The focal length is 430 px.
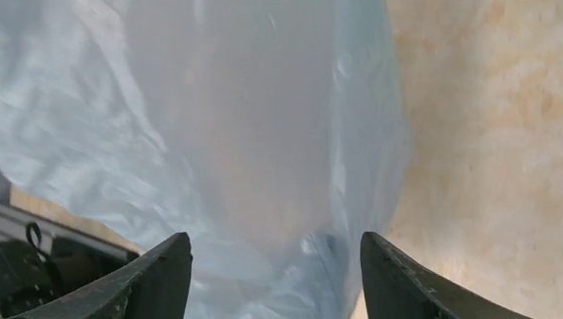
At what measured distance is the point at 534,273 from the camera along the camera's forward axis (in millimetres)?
299

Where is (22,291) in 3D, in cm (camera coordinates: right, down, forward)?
(-26.6, 13.5, 42.8)

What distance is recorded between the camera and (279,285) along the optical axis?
191mm

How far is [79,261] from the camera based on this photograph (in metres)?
0.523

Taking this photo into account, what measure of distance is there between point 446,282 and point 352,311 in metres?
0.098

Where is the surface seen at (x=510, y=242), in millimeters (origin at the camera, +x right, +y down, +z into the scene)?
(170, 62, 309)

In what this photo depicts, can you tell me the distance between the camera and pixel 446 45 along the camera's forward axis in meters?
0.344

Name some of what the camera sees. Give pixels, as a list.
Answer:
- trash bag (214, 89)

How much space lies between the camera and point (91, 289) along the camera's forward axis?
0.090 meters

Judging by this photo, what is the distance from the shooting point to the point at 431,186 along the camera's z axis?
34.2cm

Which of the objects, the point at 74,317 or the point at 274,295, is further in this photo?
the point at 274,295

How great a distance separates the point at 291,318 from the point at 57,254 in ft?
1.722

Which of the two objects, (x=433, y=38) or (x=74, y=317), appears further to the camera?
(x=433, y=38)

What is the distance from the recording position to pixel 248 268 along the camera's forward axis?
0.198 meters

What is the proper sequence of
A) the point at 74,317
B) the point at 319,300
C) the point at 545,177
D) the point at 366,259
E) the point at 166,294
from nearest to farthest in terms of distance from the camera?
the point at 74,317, the point at 166,294, the point at 366,259, the point at 319,300, the point at 545,177

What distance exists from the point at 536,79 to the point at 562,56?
0.071 feet

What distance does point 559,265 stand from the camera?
0.955ft

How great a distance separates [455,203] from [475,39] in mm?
129
